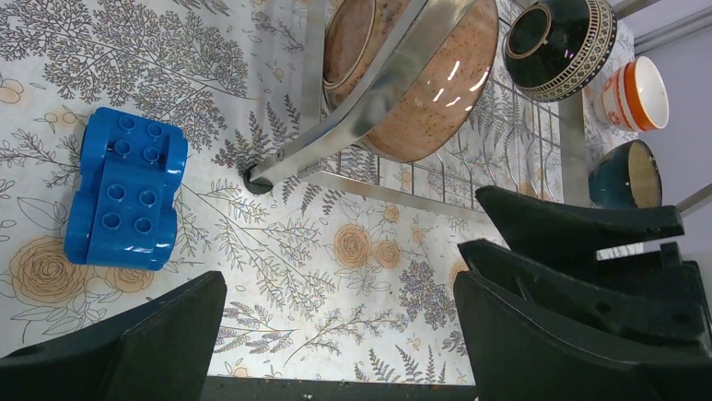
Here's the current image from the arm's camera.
1. Quick check: fingertips to the brown bowl seen at (425, 101), along the approach axis, how far?
around 116 millimetres
2. Test item: indicate whether the brown bowl seen at (425, 101) is located left or right of the gripper.
right
3. How far would the fingers have to move in a straight line to touch the blue toy car seen at (125, 189)?
around 147 millimetres
